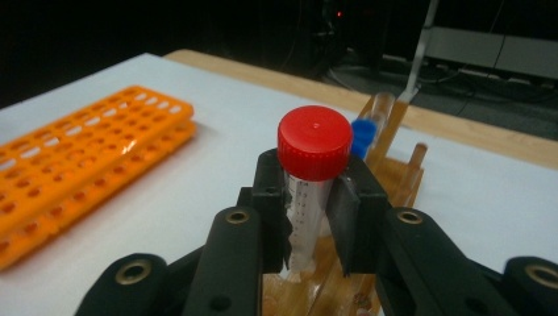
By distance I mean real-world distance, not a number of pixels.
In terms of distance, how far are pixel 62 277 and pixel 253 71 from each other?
18.18 inches

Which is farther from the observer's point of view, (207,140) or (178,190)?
(207,140)

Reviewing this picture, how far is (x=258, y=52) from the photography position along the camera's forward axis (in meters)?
1.611

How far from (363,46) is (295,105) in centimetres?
159.4

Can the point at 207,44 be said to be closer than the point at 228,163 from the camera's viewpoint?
No

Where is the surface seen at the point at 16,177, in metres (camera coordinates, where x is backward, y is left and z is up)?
(-0.273, 0.251, -0.019)

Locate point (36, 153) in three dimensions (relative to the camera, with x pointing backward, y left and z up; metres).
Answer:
(-0.293, 0.250, 0.004)

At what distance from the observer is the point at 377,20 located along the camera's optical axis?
5.157 feet

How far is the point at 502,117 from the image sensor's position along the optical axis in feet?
4.856

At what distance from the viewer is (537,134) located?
4.474 feet

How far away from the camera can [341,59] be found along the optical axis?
209.5 centimetres

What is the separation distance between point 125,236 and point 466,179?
35.3cm

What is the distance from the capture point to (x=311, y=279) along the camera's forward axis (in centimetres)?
13.5

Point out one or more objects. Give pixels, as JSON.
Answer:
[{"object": "wooden rack", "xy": [396, 173]}]

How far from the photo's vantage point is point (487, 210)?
0.276 meters

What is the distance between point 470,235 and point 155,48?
144.0 centimetres

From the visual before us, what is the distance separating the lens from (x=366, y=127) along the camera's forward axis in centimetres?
17.9

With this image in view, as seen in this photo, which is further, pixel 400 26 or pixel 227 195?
pixel 400 26
